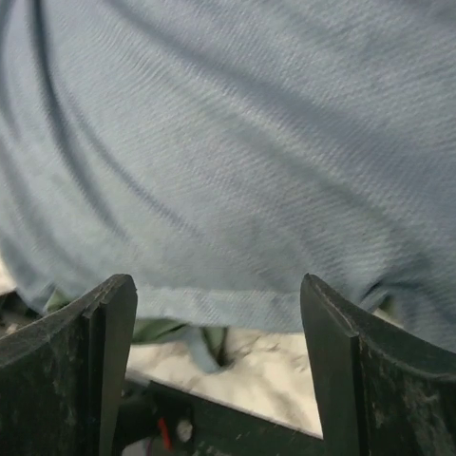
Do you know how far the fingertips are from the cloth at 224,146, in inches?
Something like 2.9 inches.
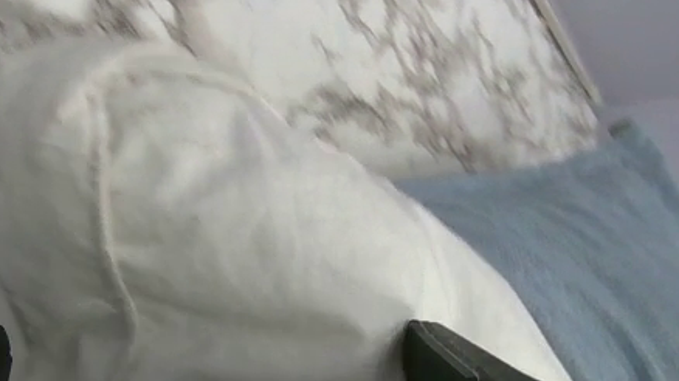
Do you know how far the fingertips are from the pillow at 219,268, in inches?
Something like 0.9 inches.
